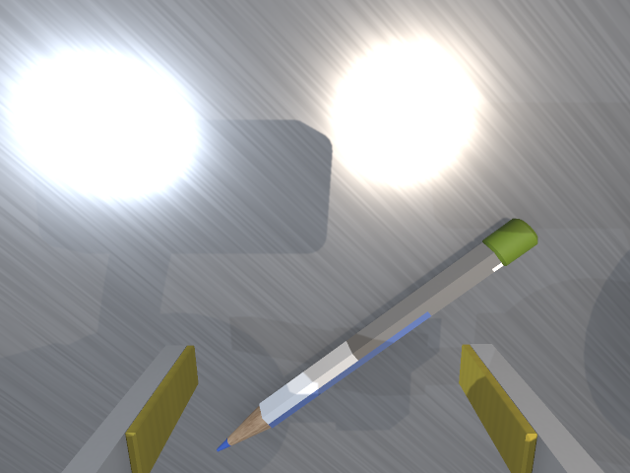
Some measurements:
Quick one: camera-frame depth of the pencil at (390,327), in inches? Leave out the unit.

4.3

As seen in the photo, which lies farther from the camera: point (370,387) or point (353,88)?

point (370,387)

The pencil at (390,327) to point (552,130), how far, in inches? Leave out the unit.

3.0

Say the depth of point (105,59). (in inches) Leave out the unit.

4.0

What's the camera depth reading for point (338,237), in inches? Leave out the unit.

4.4

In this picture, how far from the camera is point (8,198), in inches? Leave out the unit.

4.3

